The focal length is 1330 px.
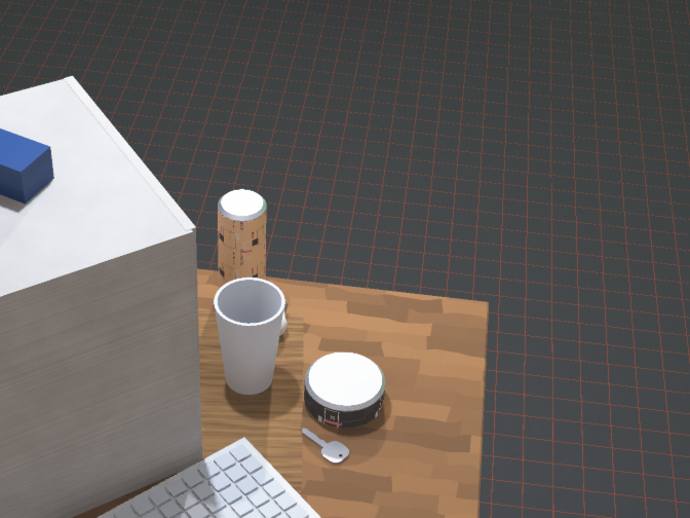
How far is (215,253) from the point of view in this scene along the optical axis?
2.663m

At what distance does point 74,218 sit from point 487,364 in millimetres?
1421

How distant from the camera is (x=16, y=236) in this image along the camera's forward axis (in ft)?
3.713

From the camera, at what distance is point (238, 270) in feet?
4.867

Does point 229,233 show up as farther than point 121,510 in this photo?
Yes

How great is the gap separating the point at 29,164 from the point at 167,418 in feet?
0.935

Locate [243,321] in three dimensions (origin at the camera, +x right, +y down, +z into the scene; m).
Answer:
(-0.108, 0.066, 1.422)

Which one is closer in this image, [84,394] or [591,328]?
[84,394]

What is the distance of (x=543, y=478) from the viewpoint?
7.432 feet

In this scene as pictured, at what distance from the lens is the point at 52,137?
124.1cm

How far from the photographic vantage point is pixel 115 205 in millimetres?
1171

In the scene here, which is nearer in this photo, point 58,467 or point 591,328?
point 58,467

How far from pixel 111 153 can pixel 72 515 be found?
35.1 centimetres

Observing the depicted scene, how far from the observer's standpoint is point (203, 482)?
1311 mm

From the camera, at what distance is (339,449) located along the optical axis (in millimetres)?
1366

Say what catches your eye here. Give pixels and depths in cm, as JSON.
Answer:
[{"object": "key", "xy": [330, 448], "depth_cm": 136.6}, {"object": "can", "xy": [241, 236], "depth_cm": 145.1}, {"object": "cup", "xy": [248, 340], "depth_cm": 135.7}]

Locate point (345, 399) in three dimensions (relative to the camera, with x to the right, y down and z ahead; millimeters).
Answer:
(1, 145, 1376)

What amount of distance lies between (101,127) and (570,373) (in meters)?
1.405
